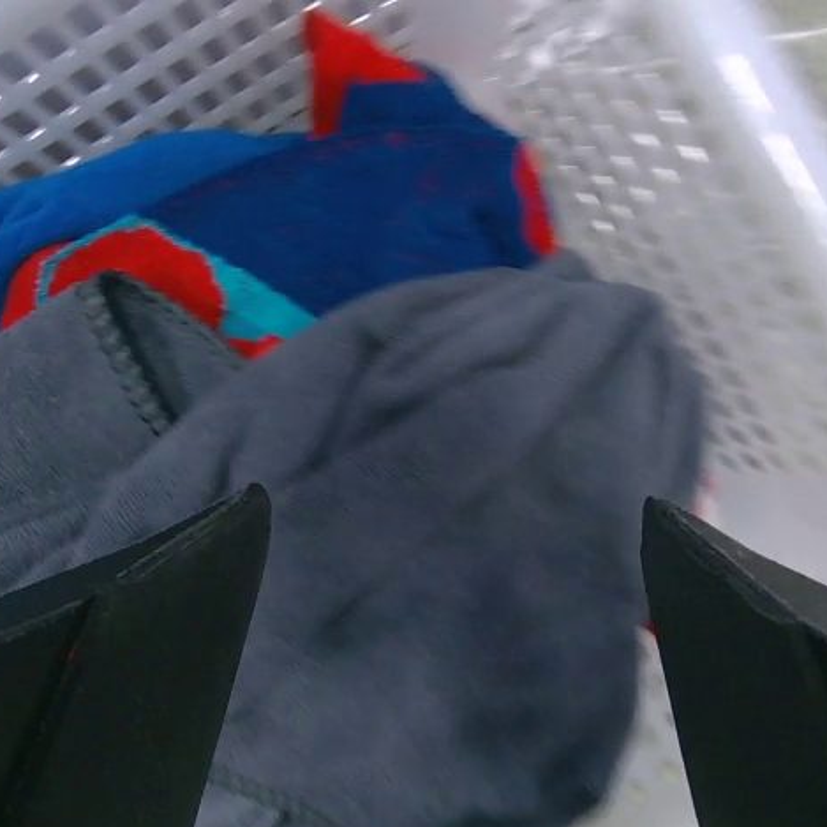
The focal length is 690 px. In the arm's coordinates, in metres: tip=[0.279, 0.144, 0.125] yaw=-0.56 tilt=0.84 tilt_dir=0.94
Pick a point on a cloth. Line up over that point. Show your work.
Cloth: at (457, 441)
Going straight down, the gripper lands at: (450, 492)
Error right in the image ≈ 0.001 m
Error up in the image ≈ 0.013 m
Image right, in the arm's axes = (cos(yaw), sin(yaw)) = (cos(-0.56), sin(-0.56)) = (0.847, -0.531)
Image up, in the arm's axes = (-sin(yaw), cos(yaw)) = (0.531, 0.847)
Move = error right * image right + error up * image up = 0.001 * (0.847, -0.531) + 0.013 * (0.531, 0.847) = (0.008, 0.010) m
Target = tip + move = (0.279, 0.144) + (0.008, 0.010) = (0.287, 0.154) m
Length of the move = sqrt(0.008^2 + 0.010^2) = 0.013 m
Lined up to begin with (within 0.02 m)? 0.013 < 0.02, so yes
